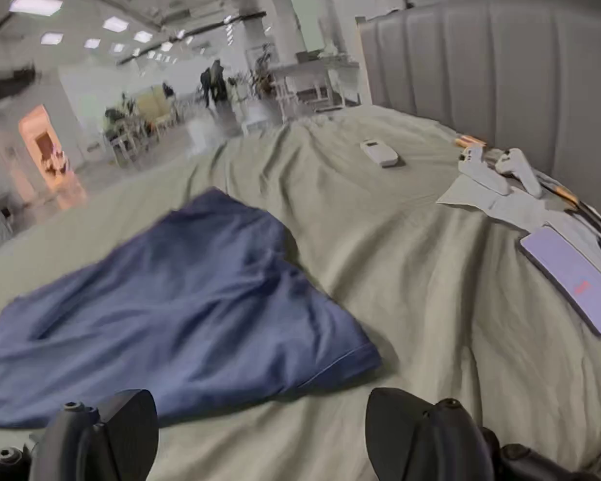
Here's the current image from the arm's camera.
Of the two, the spot at (122, 226) and the spot at (129, 340), which one is farther back? -> Seen from the camera, of the spot at (122, 226) and the spot at (129, 340) the further one is the spot at (122, 226).
Range to the spot at (388, 66)? No need to be exact. -> Relative to the camera, the spot at (388, 66) sits at a depth of 0.77m.
Depth reading at the spot at (59, 285)? No need to be exact. -> Along the camera's viewing axis, the spot at (59, 285) is 0.37m out.
Please estimate how far the spot at (441, 157) lies from the spot at (59, 285). No need to be exact. -> A straight line from the spot at (441, 157) to the spot at (59, 285) would be 0.76m long.
